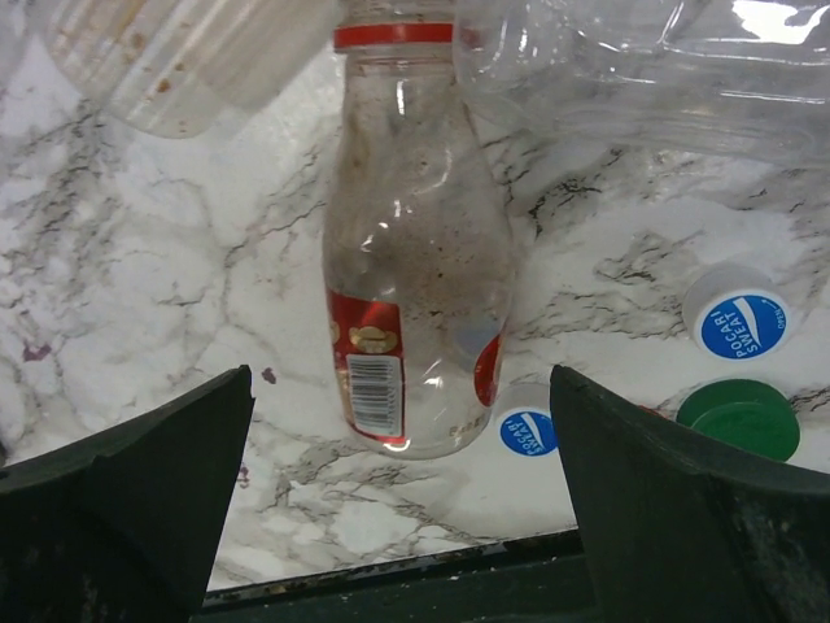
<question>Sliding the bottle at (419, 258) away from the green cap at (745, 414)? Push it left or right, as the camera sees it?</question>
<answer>Left.</answer>
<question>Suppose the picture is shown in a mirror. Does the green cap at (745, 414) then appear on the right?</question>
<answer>No.</answer>
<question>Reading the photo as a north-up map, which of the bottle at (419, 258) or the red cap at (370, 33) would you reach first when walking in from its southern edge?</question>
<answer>The bottle.</answer>
